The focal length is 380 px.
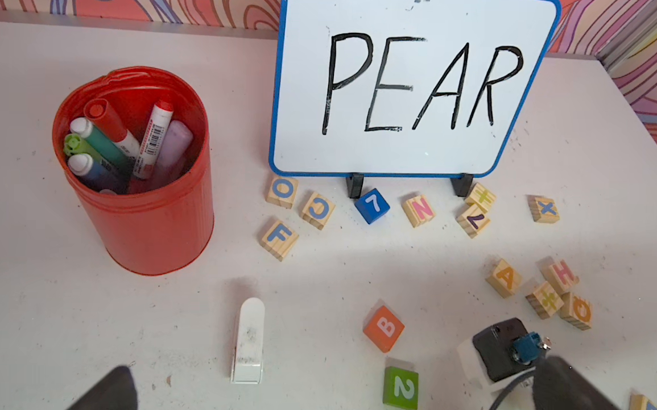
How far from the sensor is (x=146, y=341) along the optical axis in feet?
1.133

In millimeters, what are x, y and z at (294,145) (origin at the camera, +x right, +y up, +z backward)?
(-37, 63, -417)

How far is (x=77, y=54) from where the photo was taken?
1.476 ft

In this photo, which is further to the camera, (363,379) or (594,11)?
(594,11)

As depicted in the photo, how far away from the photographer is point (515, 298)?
0.465 metres

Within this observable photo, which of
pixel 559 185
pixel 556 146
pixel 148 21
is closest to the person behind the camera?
pixel 148 21

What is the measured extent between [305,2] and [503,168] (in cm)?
37.3

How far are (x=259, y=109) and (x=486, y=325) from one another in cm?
36.1

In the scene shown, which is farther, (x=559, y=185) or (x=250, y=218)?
(x=559, y=185)

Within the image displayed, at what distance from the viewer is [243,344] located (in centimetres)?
33.1

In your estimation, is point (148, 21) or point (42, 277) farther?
point (148, 21)

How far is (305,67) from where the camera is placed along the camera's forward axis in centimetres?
37.0

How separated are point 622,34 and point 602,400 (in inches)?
36.81

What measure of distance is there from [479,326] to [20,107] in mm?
554

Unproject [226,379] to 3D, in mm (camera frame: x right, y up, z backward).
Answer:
(-91, -144, -350)

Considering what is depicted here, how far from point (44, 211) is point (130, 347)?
0.503 feet

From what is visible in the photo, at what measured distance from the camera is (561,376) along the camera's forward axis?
0.090 metres

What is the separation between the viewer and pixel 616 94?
719 mm

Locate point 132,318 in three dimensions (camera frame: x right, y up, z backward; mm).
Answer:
(-178, -95, -349)

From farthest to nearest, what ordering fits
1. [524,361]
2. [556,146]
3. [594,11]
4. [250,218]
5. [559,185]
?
[594,11], [556,146], [559,185], [250,218], [524,361]

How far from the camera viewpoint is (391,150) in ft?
1.486

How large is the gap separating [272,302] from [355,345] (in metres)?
0.092

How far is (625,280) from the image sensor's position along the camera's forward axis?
1.705 feet
